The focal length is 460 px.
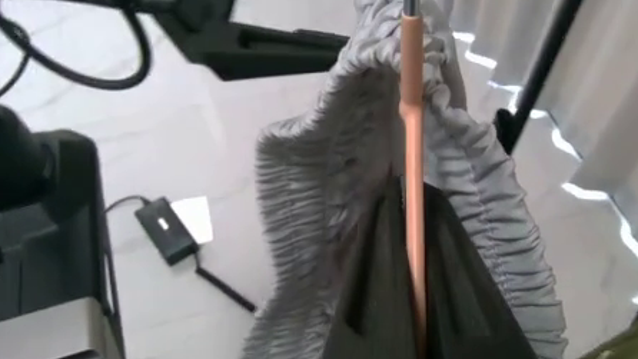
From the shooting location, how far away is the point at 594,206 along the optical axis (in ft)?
4.673

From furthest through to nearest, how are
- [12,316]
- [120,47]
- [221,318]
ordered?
[120,47], [221,318], [12,316]

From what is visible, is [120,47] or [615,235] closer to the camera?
[615,235]

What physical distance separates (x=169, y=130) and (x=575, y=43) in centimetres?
139.6

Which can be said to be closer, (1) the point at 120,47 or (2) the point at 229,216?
(2) the point at 229,216

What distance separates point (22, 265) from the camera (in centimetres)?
44.7

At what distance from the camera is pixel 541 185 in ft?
4.892

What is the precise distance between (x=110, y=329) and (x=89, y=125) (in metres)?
1.461

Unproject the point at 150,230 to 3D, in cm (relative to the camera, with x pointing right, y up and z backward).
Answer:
(-47.6, -14.9, -136.0)

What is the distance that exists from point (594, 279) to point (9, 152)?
1.411 metres

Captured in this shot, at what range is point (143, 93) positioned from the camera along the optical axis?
1.810 meters

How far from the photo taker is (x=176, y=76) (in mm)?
1870

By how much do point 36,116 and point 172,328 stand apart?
3.332 ft

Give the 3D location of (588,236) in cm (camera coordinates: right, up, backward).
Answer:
(84.8, -17.8, -136.2)

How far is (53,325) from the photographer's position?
407 mm

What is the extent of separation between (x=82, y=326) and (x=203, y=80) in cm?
154.9

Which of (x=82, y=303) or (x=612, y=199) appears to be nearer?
(x=82, y=303)

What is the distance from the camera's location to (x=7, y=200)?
1.537 feet

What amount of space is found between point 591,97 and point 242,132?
45.86 inches

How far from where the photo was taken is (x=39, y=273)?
44.0cm

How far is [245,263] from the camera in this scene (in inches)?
52.75

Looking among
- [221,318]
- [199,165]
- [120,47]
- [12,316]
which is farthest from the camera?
[120,47]

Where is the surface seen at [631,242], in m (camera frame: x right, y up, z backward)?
(0.974, -0.194, -1.331)
